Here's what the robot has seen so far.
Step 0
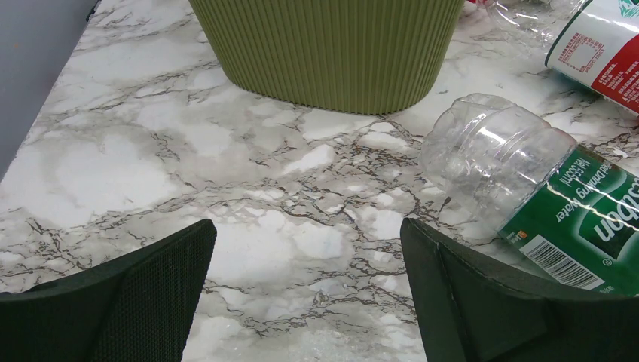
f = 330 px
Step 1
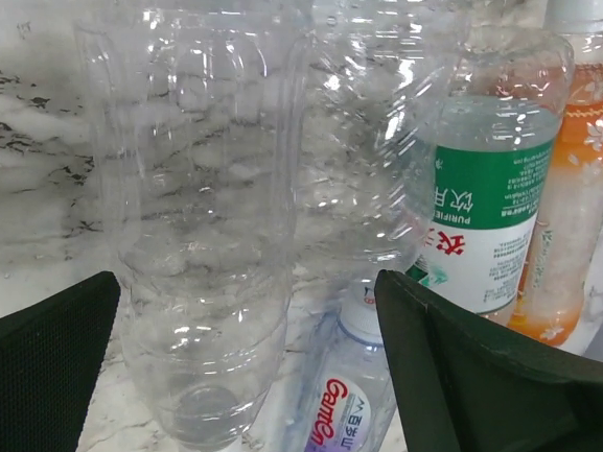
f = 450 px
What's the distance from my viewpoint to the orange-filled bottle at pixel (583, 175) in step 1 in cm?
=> Estimated at 22.6 cm.
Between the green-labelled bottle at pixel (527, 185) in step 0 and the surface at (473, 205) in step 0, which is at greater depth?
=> The more distant is the surface at (473, 205) in step 0.
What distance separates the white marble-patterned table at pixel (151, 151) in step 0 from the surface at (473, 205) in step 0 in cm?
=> Roughly 23.7 cm.
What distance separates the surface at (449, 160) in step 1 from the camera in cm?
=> It's about 19.0 cm away.
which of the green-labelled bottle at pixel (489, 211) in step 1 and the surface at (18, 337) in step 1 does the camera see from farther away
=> The green-labelled bottle at pixel (489, 211) in step 1 is further.
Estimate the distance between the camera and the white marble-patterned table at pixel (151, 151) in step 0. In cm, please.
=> Depth: 25.9 cm.
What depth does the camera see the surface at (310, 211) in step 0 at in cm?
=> Around 22.0 cm.
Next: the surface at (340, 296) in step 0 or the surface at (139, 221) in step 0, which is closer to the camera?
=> The nearer one is the surface at (340, 296) in step 0.
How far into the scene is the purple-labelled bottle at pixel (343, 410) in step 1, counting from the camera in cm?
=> About 23.5 cm from the camera.
